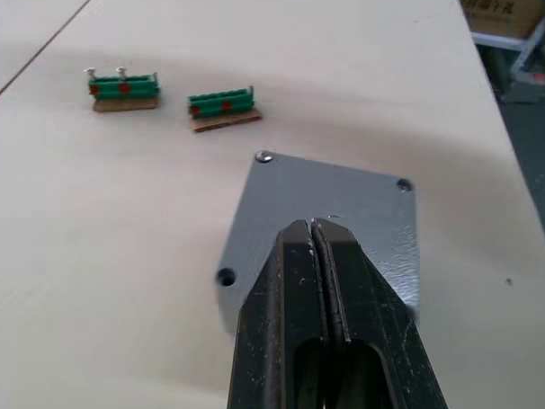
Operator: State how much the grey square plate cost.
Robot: Can't tell from the photo
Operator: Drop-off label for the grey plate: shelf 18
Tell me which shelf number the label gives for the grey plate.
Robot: The label gives shelf 18.
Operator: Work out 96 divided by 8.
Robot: 12
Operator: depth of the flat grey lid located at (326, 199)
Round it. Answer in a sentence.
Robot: Its depth is about 15cm.
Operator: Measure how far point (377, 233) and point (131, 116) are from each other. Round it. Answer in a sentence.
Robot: It's about 20cm.
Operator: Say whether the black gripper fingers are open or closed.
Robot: Closed
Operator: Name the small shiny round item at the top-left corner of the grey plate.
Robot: A screw
